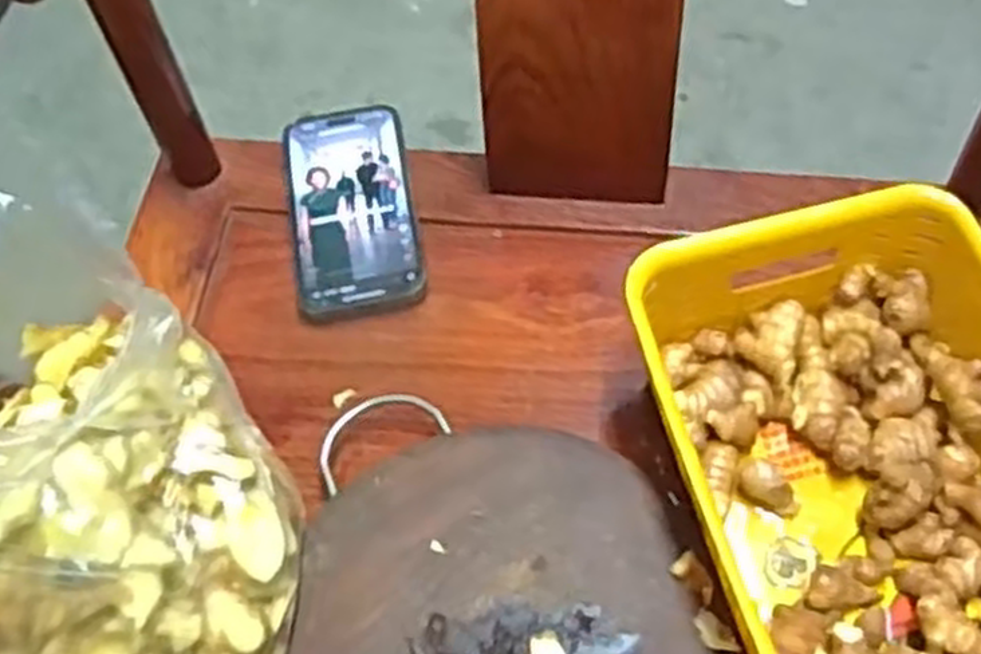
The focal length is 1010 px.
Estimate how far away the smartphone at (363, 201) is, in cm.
67.1
